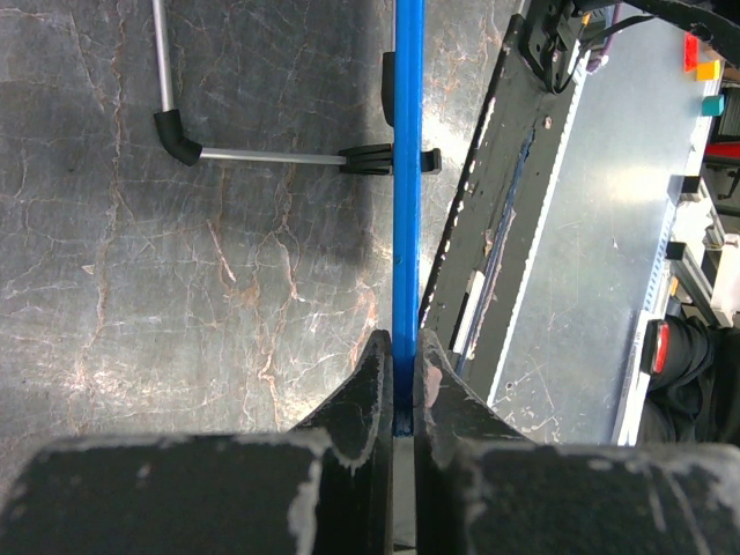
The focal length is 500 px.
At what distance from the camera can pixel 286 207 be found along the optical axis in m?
0.280

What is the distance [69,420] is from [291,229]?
0.447 feet

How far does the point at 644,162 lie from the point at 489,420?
0.669 meters

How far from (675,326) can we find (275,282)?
93.9 centimetres

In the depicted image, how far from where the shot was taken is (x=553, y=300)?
0.503 m

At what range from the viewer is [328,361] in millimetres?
315

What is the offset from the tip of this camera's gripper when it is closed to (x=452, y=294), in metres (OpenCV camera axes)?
(0.055, -0.006, 0.241)

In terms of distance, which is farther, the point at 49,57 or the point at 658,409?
the point at 658,409

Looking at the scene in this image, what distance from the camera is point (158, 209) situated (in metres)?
0.235

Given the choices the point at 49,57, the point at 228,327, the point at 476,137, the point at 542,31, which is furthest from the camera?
the point at 542,31

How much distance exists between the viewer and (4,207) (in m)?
0.198

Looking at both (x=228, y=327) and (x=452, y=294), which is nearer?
(x=228, y=327)

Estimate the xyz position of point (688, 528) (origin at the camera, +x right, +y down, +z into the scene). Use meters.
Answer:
(0.019, 0.015, 0.028)

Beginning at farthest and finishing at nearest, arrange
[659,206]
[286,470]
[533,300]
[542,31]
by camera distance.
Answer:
1. [659,206]
2. [533,300]
3. [542,31]
4. [286,470]

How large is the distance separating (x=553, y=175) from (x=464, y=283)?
16.1 cm

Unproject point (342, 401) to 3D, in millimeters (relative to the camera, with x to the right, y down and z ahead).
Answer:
(-5, 23, 92)

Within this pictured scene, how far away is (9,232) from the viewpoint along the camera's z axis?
7.88 inches

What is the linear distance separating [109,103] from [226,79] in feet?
0.181

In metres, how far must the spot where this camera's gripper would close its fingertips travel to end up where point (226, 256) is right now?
0.142

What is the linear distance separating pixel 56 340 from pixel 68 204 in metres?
0.056

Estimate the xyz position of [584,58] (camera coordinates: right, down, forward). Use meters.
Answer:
(0.216, -0.221, 0.485)

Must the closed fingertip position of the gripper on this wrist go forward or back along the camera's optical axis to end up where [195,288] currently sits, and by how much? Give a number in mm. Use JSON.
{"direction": "forward", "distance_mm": 103}

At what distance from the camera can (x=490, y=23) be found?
37.9cm

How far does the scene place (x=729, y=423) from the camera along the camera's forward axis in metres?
0.885

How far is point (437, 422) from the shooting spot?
0.081 metres

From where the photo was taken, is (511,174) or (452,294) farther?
(511,174)

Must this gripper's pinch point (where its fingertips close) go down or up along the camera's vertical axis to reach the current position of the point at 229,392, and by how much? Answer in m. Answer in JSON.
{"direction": "down", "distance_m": 0.042}
